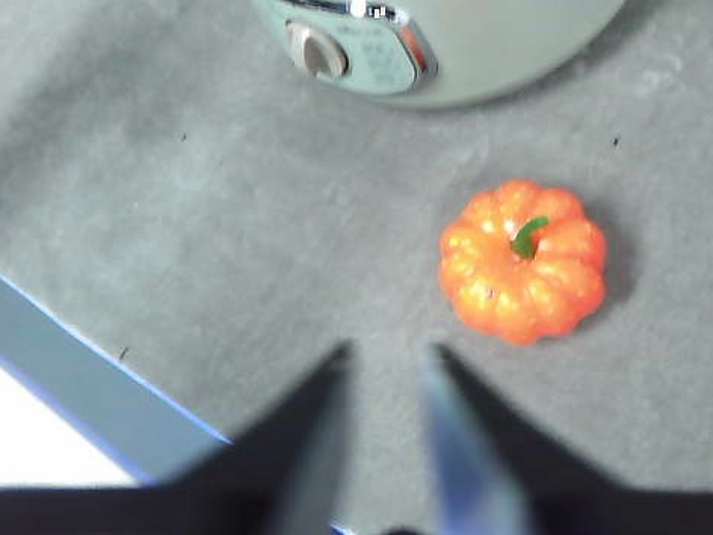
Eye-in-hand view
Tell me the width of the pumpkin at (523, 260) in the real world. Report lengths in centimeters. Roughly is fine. My estimate is 8 cm.
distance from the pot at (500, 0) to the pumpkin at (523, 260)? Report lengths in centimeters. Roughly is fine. Estimated: 13 cm.
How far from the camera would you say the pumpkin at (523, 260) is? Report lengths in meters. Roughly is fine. Around 0.33 m.
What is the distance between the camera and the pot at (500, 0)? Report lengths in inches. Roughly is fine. The camera is 13 in from the pot at (500, 0).
